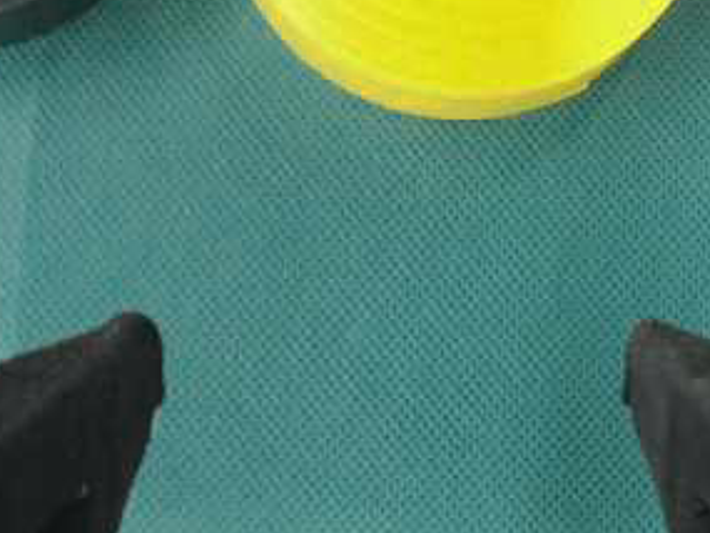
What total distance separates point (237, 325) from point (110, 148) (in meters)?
0.033

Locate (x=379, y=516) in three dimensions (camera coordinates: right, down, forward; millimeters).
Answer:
(4, 38, 244)

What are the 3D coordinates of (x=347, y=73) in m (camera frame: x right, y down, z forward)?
(-0.001, -0.028, 0.237)

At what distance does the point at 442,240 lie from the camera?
248mm

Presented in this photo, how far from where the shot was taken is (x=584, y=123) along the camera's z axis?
0.822 ft

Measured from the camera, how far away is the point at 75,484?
0.128 metres

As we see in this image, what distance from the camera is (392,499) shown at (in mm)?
244

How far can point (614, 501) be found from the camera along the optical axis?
245mm

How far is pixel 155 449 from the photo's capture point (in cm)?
24.4

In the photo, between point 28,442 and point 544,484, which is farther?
point 544,484

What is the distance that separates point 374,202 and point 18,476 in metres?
0.139

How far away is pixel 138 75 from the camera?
0.249 meters

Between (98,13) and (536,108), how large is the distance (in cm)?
6.8

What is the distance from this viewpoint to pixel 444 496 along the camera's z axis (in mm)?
244

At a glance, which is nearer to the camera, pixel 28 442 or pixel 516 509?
pixel 28 442

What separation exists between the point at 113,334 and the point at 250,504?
10.5 cm

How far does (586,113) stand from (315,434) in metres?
0.065

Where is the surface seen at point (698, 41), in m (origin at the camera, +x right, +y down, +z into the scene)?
(0.054, -0.035, 0.253)

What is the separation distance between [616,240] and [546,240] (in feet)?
0.036

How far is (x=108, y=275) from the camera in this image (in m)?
0.246

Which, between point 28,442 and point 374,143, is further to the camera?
point 374,143
